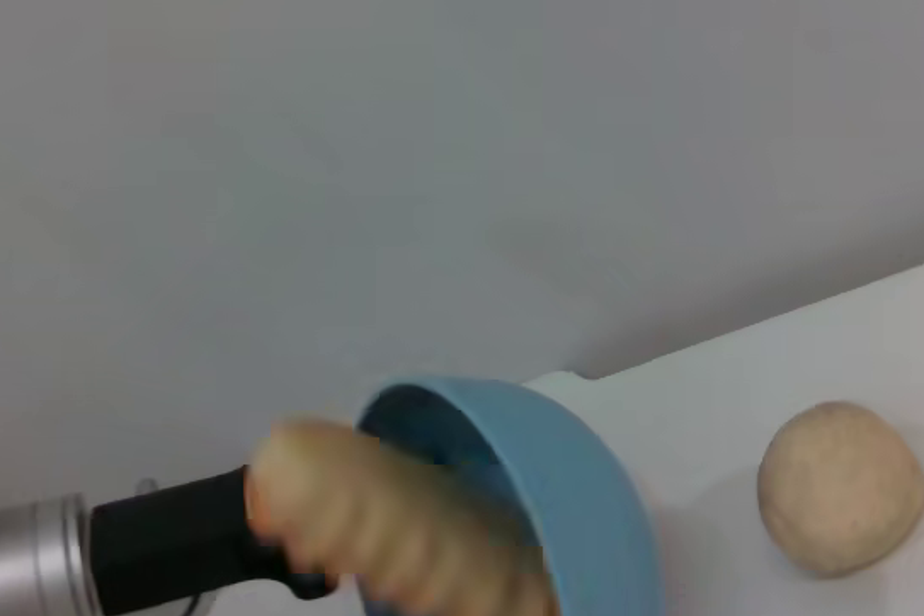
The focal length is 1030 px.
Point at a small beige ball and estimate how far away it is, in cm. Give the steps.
Position in the image: (841, 487)
Endpoints: (771, 538), (903, 439)
Size in the image = sqrt((903 - 771)**2 + (538 - 439)**2) = 165 px
Physical size ~ 5.9 cm
Depth = focal length * physical size / size in the image = 1030 * 5.9 / 165 = 36.8 cm
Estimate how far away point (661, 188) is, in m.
0.531
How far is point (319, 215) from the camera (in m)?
0.647
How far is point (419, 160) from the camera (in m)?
0.582
